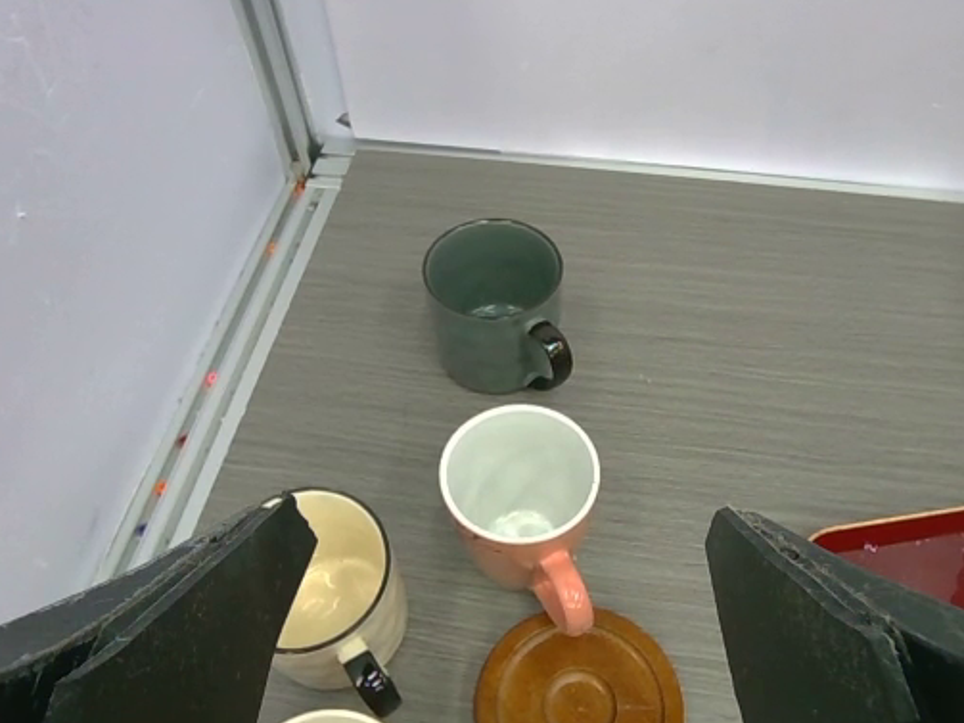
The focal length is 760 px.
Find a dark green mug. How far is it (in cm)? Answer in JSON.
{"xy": [491, 271], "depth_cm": 52.7}
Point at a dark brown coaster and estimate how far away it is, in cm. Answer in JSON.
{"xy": [581, 716], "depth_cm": 39.6}
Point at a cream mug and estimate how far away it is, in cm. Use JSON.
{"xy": [522, 466], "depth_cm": 43.4}
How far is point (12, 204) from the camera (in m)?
0.40
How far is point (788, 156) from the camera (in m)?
0.66
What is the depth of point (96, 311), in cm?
47.6
